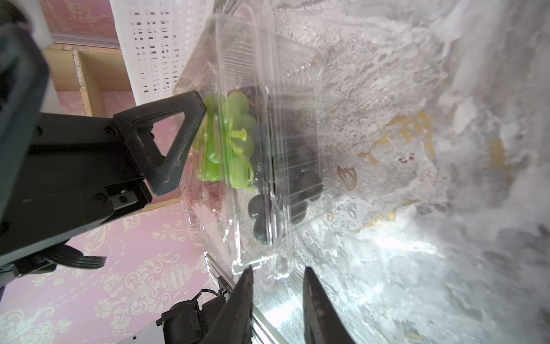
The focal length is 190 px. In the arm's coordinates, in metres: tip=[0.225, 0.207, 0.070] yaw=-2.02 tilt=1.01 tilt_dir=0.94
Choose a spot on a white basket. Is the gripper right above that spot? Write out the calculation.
White basket: at (159, 26)
Going straight down, the gripper lands at: (355, 235)
Error right in the image ≈ -0.217 m
Error up in the image ≈ 0.151 m
Image right, in the arm's axes = (cos(yaw), sin(yaw)) = (cos(-2.02), sin(-2.02)) = (-0.434, -0.901)
Image up, in the arm's axes = (-sin(yaw), cos(yaw)) = (0.901, -0.434)
Move = error right * image right + error up * image up = -0.217 * (-0.434, -0.901) + 0.151 * (0.901, -0.434) = (0.230, 0.130) m
Goal = tip + move = (0.225, 0.207) + (0.230, 0.130) = (0.455, 0.337) m
Distance to move = sqrt(0.230^2 + 0.130^2) = 0.264 m
Lined up (within 0.02 m)? 0.264 >= 0.02, so no
